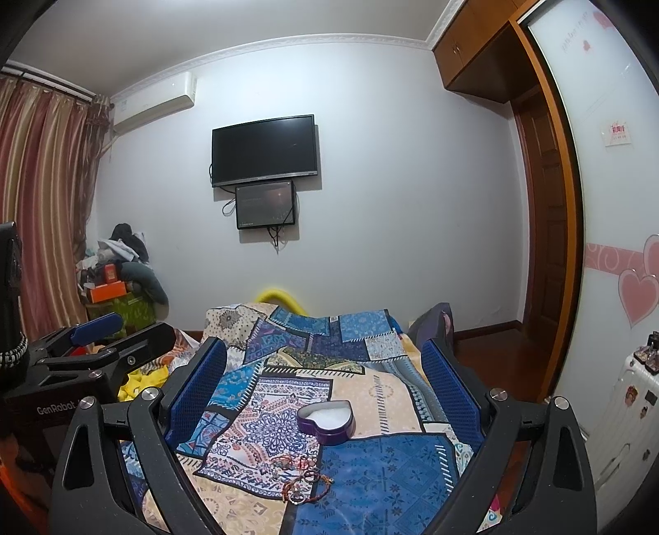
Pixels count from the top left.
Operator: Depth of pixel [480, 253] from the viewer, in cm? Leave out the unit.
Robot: 170.7
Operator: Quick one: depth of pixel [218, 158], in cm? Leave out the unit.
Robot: 154.8
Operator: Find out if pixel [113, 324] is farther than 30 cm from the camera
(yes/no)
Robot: No
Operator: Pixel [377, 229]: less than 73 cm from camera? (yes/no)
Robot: No
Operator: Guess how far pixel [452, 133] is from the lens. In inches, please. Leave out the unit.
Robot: 61.3
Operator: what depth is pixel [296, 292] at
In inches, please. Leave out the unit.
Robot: 69.6
